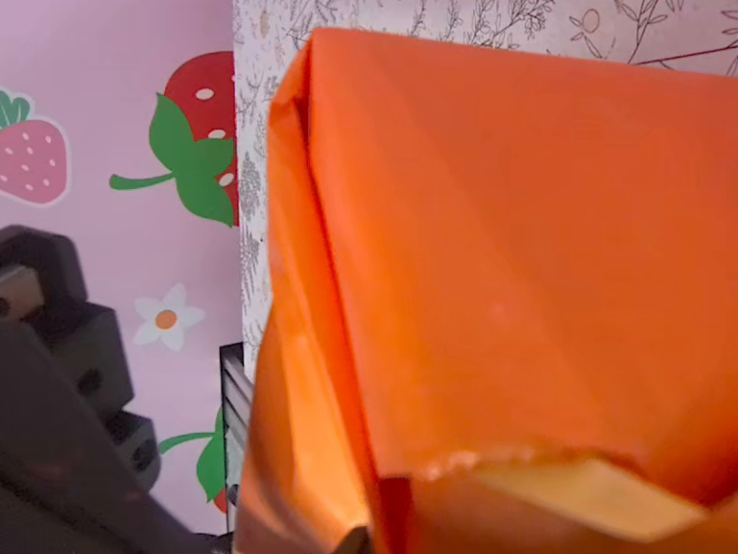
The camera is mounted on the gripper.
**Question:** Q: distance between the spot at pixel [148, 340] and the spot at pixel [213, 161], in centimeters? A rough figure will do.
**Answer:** 18 centimeters

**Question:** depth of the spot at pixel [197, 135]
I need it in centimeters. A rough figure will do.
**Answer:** 71 centimeters

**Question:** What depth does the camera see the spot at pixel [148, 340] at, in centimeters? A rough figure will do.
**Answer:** 74 centimeters

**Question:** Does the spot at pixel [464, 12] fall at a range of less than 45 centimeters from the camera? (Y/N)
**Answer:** Y

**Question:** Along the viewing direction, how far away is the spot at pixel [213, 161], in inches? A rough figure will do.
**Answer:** 28 inches

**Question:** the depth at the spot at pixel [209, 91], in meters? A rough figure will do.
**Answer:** 0.70 meters

